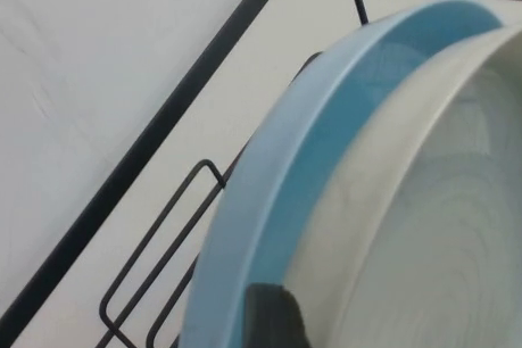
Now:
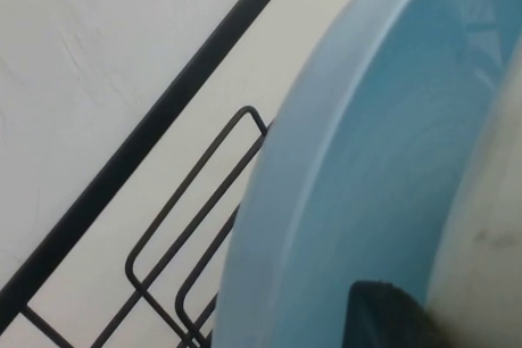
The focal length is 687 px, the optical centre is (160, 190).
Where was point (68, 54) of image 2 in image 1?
[36, 102]
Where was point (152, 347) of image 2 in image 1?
out of view
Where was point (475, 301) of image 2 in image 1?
moved
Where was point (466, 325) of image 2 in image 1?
on the gripper
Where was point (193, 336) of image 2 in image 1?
out of view
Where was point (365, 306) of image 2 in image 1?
on the gripper
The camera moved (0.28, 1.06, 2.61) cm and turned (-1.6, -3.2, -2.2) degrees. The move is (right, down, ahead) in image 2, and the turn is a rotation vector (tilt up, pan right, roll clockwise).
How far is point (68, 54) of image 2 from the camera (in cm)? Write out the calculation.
Same point in image 1: (36, 102)
Lens distortion: small
With the camera's turn undone = (36, 102) rotated by (1.6, 3.2, 2.2) degrees = (79, 79)
Disparity in y = 79 - 54 = 25 px
Pixels from centre = 79 - 190 = -111 px
Depth = (focal length * move down - pixels from centre * move ahead) / disparity = (687 * 1.06 - (-111) * 2.61) / 25 = (728.22 - (-289.71)) / 25 = 1017.93 / 25 = 40.7 cm
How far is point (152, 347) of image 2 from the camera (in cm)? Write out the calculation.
Same point in image 1: out of view, so can't triangulate
Depth by eye ≈ 34.2 cm
